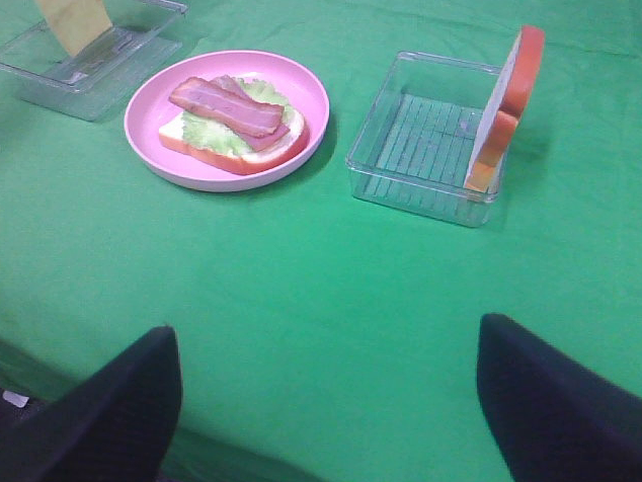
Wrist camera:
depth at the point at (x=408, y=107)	559 millimetres
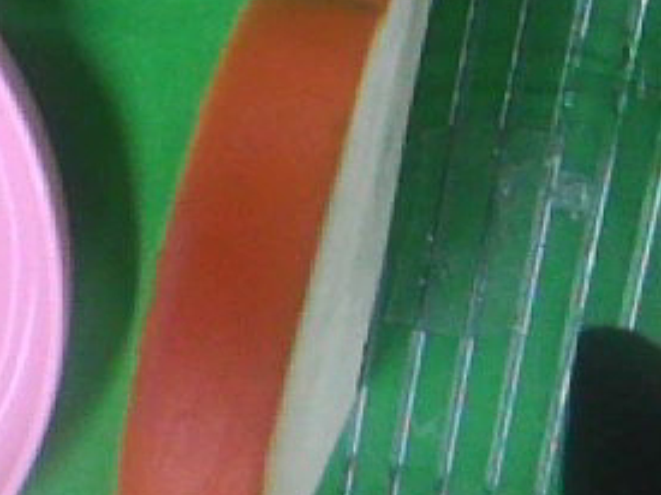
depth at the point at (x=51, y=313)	293 millimetres
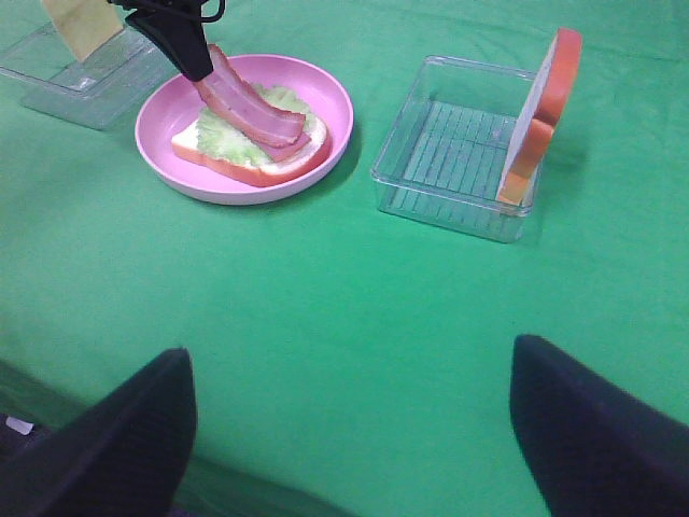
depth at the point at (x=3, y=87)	587 millimetres
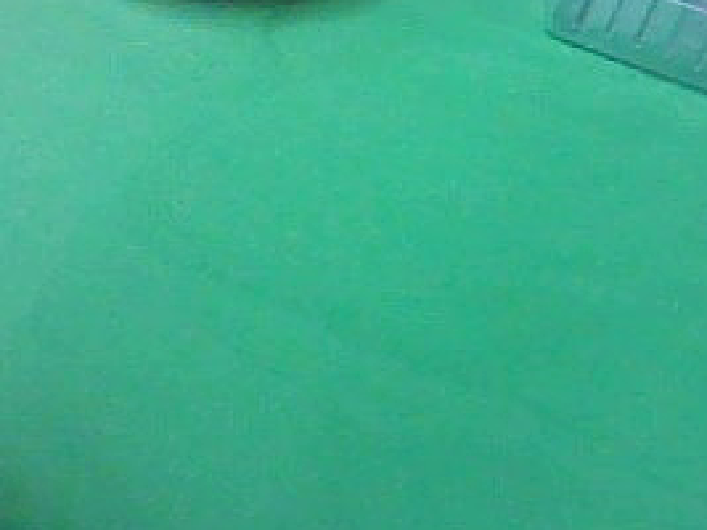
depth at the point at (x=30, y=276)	405 millimetres
